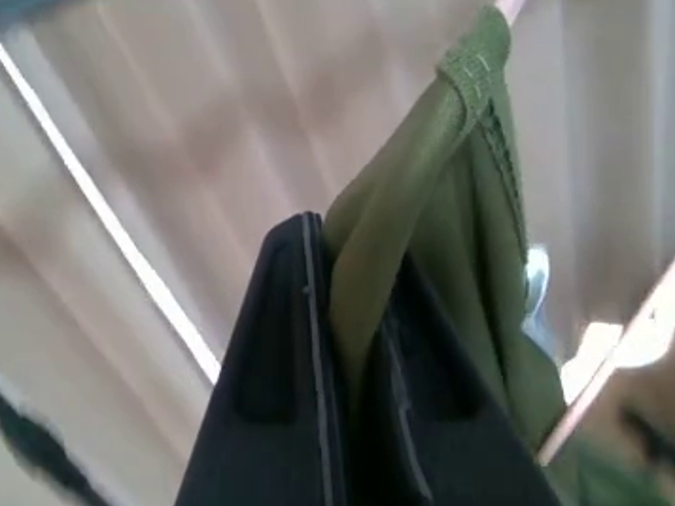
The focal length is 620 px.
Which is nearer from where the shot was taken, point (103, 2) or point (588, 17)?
point (103, 2)

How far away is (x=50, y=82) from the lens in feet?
1.791

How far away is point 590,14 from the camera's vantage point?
722 millimetres

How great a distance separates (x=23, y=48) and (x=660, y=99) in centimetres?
76.9

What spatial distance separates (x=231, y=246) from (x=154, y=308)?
123 mm

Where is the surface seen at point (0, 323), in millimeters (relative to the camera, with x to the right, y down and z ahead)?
(-382, 80, 665)

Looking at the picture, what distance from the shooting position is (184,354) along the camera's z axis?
2.582ft

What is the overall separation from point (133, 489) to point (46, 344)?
1.034ft

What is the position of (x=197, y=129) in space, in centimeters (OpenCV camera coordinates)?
(-14.4, -12.7, 62.4)

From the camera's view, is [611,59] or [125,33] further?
[611,59]

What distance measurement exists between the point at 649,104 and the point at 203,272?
61.7cm

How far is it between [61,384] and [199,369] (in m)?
0.176

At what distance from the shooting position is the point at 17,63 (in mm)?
528

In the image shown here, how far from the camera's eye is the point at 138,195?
2.112 feet

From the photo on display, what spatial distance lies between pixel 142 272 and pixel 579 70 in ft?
1.880

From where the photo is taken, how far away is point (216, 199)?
0.678m

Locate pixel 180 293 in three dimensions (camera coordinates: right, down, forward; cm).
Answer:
(-19.0, 4.9, 73.2)

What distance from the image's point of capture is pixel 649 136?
34.20 inches

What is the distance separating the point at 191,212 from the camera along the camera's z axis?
0.677 meters

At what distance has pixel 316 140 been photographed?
68.2cm
